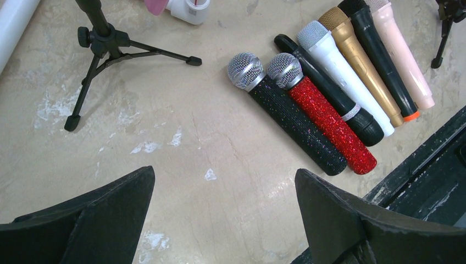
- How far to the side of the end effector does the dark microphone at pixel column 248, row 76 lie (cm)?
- 2.4 centimetres right
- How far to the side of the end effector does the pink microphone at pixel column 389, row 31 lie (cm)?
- 27.7 centimetres right
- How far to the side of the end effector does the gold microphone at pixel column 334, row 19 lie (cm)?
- 16.6 centimetres right
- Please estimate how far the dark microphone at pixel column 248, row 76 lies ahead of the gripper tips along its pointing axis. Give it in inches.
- 7.6 inches
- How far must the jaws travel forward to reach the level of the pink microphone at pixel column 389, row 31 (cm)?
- 32.8 centimetres
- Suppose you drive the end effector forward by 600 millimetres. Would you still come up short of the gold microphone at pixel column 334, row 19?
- no
